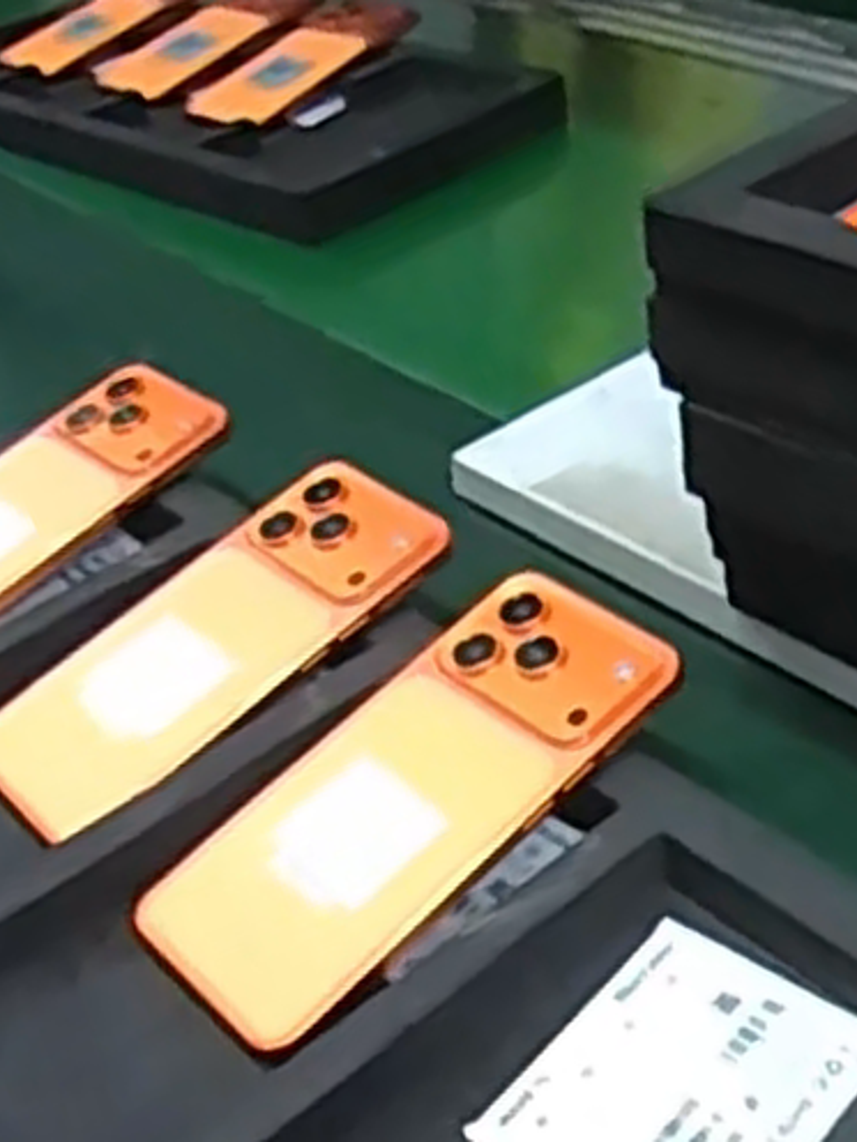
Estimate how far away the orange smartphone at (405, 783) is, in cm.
47.2
